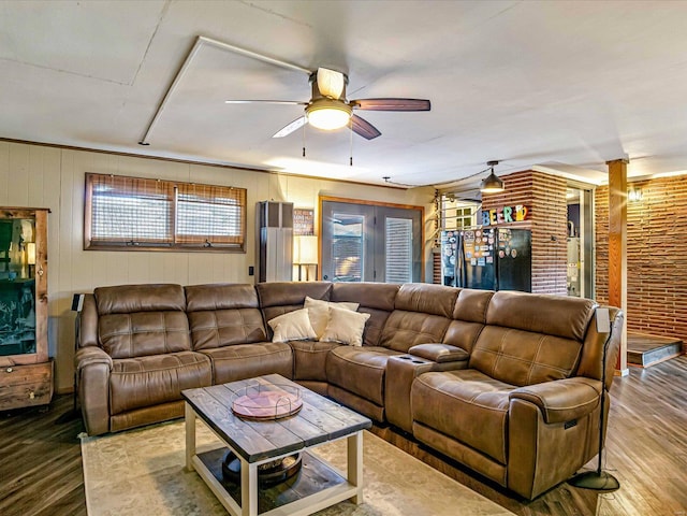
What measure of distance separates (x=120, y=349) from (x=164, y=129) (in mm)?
1948

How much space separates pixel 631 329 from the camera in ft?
20.6

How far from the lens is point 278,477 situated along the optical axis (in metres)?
2.32

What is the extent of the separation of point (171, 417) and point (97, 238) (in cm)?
212

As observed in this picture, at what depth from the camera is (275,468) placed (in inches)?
92.0

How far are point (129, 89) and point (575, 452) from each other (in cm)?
356

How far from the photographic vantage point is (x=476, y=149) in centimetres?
433

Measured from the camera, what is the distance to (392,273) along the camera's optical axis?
654 centimetres

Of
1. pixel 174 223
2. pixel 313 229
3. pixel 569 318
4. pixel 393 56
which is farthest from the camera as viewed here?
pixel 313 229

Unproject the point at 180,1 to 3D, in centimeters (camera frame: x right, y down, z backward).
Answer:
(-69, -109, -177)

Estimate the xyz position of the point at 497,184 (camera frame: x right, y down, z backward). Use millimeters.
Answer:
(1749, -835, -4711)

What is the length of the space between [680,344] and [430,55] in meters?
5.88

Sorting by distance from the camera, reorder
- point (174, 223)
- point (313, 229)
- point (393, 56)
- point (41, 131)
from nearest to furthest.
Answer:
point (393, 56) < point (41, 131) < point (174, 223) < point (313, 229)

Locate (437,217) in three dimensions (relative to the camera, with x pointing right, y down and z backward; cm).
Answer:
(157, -67, -694)

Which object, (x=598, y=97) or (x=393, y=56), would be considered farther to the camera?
(x=598, y=97)

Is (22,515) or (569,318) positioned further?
(569,318)

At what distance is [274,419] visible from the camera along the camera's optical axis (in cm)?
225

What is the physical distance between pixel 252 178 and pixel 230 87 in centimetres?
265

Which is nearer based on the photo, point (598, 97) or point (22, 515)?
point (22, 515)

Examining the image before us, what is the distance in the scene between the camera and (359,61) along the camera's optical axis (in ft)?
7.55

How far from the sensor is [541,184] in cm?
533

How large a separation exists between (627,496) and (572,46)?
8.14ft

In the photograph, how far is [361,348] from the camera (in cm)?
391
